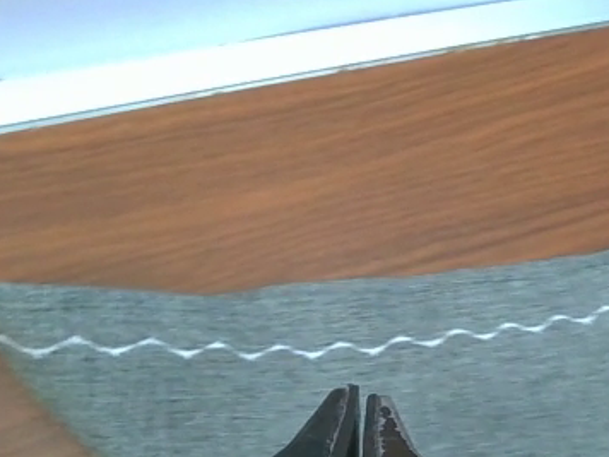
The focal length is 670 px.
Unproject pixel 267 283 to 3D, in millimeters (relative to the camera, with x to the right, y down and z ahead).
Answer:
(-14, 22, 263)

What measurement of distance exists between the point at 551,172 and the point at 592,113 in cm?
4.1

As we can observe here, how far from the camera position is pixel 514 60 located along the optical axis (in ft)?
1.035

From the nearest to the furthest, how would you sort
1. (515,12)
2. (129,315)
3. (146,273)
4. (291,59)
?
(129,315)
(146,273)
(291,59)
(515,12)

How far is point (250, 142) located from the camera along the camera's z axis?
28.8cm

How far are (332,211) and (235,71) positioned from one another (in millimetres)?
79

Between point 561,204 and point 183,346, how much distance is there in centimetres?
17.1

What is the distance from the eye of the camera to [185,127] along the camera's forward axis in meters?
0.289

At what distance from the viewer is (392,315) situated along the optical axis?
25.6 cm

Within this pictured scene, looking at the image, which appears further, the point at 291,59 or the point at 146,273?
the point at 291,59

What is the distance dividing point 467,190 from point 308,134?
72 mm

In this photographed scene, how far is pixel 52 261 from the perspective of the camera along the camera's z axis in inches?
10.30

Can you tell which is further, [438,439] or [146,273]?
[146,273]

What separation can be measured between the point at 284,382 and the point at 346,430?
0.423ft

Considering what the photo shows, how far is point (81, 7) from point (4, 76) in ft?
0.148

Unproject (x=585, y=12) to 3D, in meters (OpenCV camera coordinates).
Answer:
(0.146, -0.112, 0.341)

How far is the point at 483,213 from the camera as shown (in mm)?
281

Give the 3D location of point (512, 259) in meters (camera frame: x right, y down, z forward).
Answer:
(0.087, 0.013, 0.273)

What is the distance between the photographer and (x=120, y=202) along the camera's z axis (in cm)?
27.3

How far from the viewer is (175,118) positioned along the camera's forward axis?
0.290 metres

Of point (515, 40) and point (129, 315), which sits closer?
point (129, 315)

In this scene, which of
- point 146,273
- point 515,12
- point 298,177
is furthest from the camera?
point 515,12

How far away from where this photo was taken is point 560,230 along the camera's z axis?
0.280 metres
